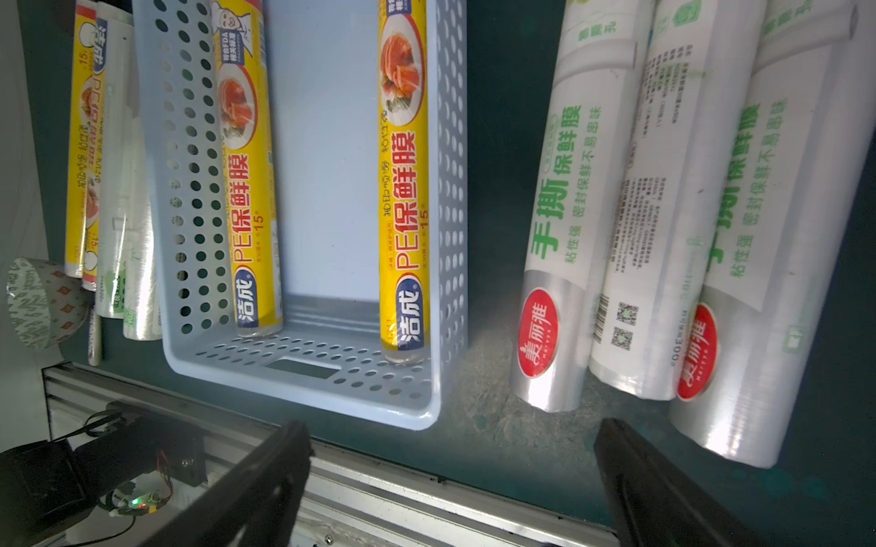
<question>Would the hand remain short of the white roll at [704, 42] following a 2 in forward move along its axis?
Options: No | Yes</question>
<answer>Yes</answer>
<question>How far must the arm move sideways so the gripper is aligned with the white roll at [704, 42]?
Options: 4.8 in left | 4.8 in right</question>
<answer>4.8 in right</answer>
<question>Does the basket at [320, 365] lie on the left-hand or right-hand side of the gripper?
Options: right | left</question>
<answer>left</answer>
